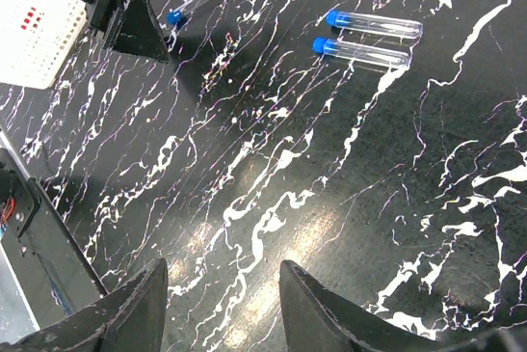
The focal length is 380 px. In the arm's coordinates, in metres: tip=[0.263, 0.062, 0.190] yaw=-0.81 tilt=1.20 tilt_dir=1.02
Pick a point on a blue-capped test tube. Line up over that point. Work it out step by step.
Blue-capped test tube: pixel (363, 22)
Going straight down, the gripper lands at: (352, 290)
Offset right in the image ≈ 0.032 m
Offset up in the image ≈ 0.233 m
Image right, in the arm's axes = (cos(yaw), sin(yaw)) = (cos(-0.81), sin(-0.81)) = (0.689, -0.724)
Image up, in the arm's axes = (-sin(yaw), cos(yaw)) = (0.724, 0.689)
Move = offset right × image right + offset up × image up = 0.032 × (0.689, -0.724) + 0.233 × (0.724, 0.689) = (0.191, 0.137) m
Target = tip + move = (0.263, 0.062) + (0.191, 0.137) = (0.454, 0.199) m
Distance to move = √(0.191² + 0.137²) = 0.235 m
Already lined up (within 0.02 m)? 0.235 ≥ 0.02, so no
